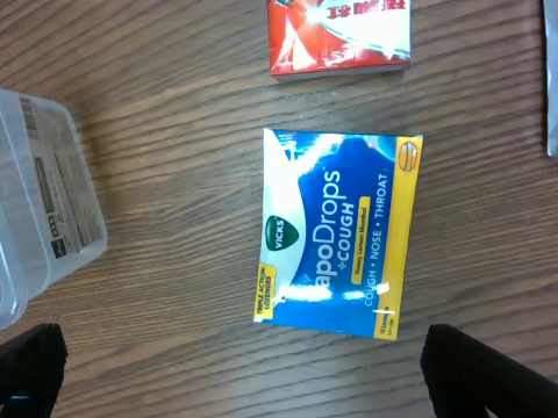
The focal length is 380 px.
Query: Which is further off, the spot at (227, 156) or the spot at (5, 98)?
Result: The more distant is the spot at (227, 156).
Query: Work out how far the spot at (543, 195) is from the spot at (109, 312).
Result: Somewhere around 0.286 metres.
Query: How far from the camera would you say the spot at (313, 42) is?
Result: It's roughly 0.197 metres from the lens.
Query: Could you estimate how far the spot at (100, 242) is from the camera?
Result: Maybe 0.216 metres.
